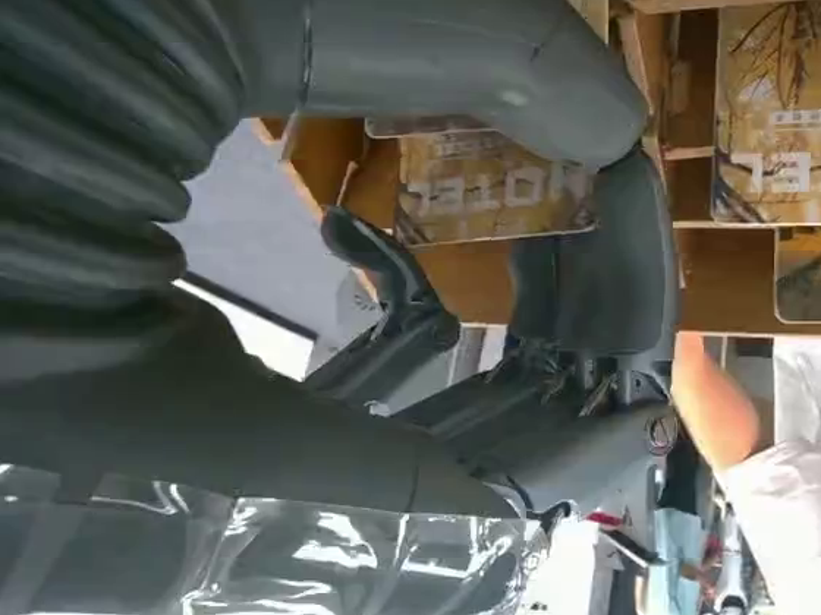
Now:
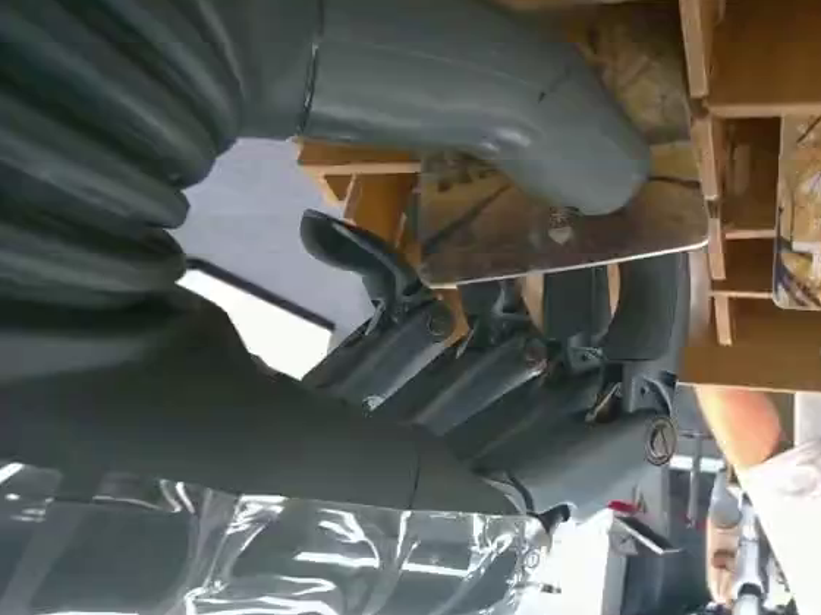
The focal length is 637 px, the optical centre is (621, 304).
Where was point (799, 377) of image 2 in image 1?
[750, 318]
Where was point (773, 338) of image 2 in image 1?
[722, 281]
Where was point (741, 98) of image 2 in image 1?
out of view
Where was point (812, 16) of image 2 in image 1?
out of view
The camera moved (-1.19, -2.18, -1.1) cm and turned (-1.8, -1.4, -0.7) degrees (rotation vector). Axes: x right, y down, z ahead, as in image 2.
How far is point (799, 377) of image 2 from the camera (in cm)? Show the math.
Same point in image 1: (750, 318)
Lens distortion: small
Without the rotation = (750, 318) rotated by (1.8, 1.4, 0.7) degrees = (766, 300)
Shift in y = 300 - 377 = -77 px
Pixels from centre = 300 - 304 = -4 px
Depth = (focal length * move down - pixels from centre * move ahead) / shift = (637 * (-2.18) - (-4) * (-1.1)) / (-77) = (-1388.66 - 4.4) / (-77) = -1393.06 / (-77) = 18.1 cm
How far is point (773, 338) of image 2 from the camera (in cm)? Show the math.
Same point in image 1: (722, 281)
Lens distortion: small
Without the rotation = (722, 281) rotated by (1.8, 1.4, 0.7) degrees = (739, 262)
Shift in y = 262 - 338 = -76 px
Pixels from centre = 262 - 304 = -42 px
Depth = (focal length * move down - pixels from centre * move ahead) / shift = (637 * (-2.18) - (-42) * (-1.1)) / (-76) = (-1388.66 - 46.2) / (-76) = -1434.86 / (-76) = 18.9 cm
